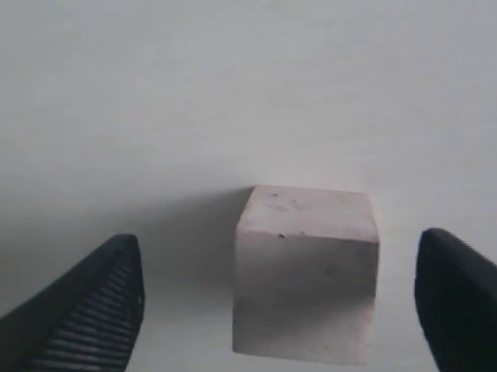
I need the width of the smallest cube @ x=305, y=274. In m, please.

0.040

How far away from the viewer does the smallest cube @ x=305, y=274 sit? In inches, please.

5.3

